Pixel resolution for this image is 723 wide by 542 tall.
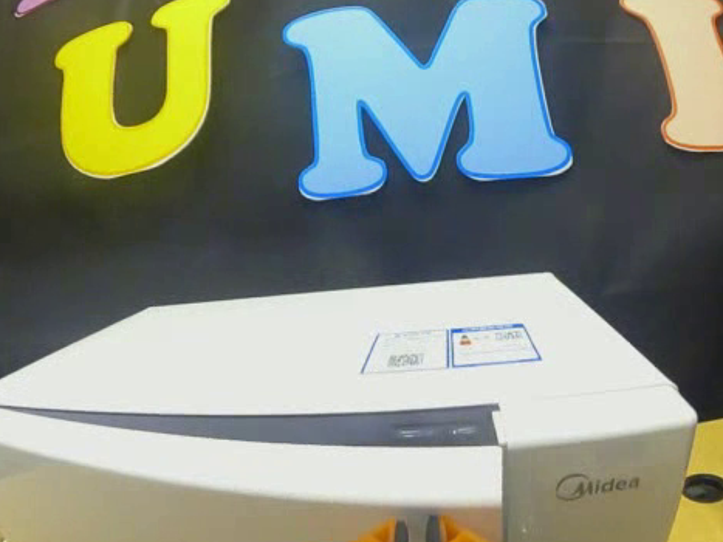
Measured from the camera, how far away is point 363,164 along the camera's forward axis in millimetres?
613

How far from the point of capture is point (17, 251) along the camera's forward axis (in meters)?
0.71

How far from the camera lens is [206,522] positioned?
156 mm

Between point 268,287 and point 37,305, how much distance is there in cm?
42.4

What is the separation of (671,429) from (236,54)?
0.69m

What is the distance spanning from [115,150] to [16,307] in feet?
1.16

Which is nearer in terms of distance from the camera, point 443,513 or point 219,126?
point 443,513

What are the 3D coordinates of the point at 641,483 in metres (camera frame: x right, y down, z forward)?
(0.099, 0.086, 0.146)

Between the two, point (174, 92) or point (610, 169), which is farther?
point (174, 92)

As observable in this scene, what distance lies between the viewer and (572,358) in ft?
0.68

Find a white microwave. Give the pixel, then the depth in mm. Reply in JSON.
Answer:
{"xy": [284, 445], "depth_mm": 166}

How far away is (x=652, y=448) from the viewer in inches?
5.62

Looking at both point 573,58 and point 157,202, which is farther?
point 157,202

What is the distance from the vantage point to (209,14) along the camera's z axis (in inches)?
24.80

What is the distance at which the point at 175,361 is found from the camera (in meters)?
0.28

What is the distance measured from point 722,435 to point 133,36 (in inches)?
40.98

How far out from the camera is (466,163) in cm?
58.9

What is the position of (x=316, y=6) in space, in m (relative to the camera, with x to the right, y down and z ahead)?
(-0.072, -0.414, 0.603)
